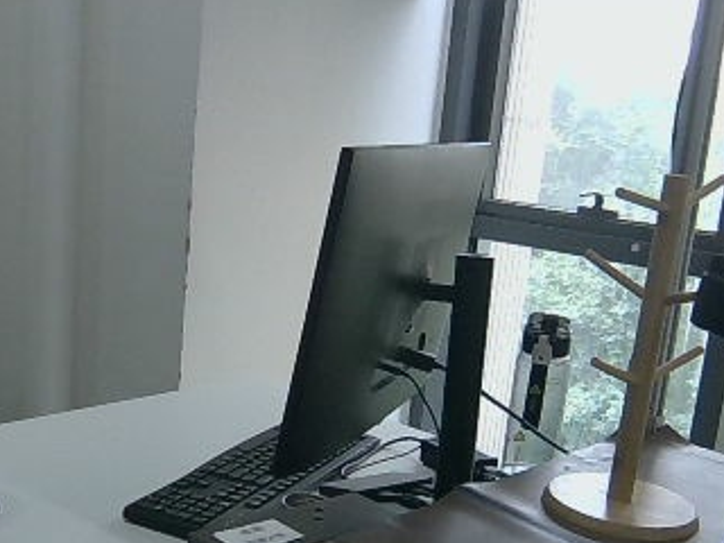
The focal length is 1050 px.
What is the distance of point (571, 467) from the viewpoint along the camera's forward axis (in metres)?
1.218

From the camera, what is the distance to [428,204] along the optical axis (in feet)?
3.889

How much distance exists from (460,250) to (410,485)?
0.998 ft

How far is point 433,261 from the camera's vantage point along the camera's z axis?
4.111 feet

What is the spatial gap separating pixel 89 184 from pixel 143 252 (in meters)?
0.239

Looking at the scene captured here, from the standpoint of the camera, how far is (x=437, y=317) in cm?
130.4

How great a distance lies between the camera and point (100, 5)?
240.5cm

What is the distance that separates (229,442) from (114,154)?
3.663ft

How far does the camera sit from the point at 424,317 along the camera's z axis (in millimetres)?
1271

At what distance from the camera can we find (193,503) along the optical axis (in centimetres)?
122.3

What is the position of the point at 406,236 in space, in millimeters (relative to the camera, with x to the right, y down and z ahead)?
(46, -36, 1135)

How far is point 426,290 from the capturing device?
122.5 cm

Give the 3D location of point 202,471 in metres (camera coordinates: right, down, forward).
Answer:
(-0.204, 0.258, 1.331)

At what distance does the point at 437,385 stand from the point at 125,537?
18.04 inches

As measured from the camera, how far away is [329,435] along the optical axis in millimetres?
1067

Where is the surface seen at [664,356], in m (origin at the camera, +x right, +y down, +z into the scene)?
(0.308, 0.089, 1.123)
